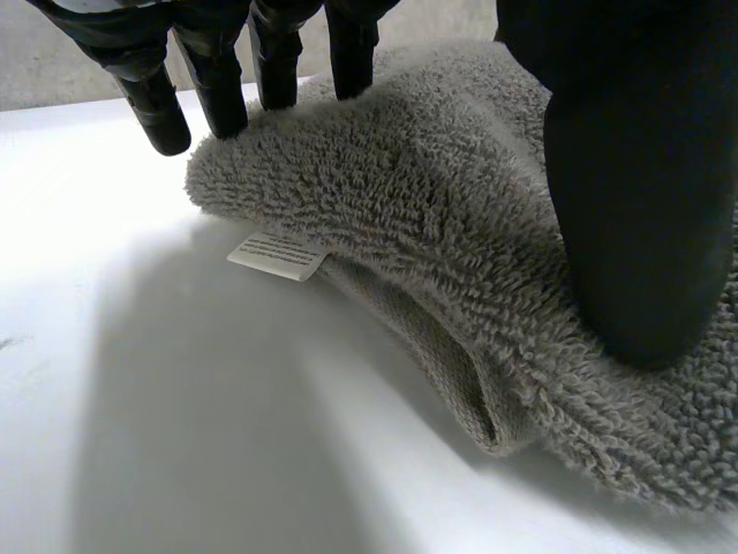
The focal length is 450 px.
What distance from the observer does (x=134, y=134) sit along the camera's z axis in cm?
45.0

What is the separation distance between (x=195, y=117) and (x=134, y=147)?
10.8cm

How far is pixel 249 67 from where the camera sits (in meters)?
0.613

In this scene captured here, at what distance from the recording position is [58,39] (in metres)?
0.506

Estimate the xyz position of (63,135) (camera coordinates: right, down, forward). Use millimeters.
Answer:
(-300, -143, 440)

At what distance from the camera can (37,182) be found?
1.185 feet

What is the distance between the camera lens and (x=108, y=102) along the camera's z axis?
0.535 metres

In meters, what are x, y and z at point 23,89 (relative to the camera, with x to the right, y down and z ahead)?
(-0.394, -0.218, 0.511)

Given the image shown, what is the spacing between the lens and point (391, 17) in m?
0.676

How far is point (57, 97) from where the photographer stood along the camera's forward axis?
0.527 metres

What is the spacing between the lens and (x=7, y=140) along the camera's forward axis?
425 mm

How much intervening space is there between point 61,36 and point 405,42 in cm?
45.9

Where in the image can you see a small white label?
(276,254)
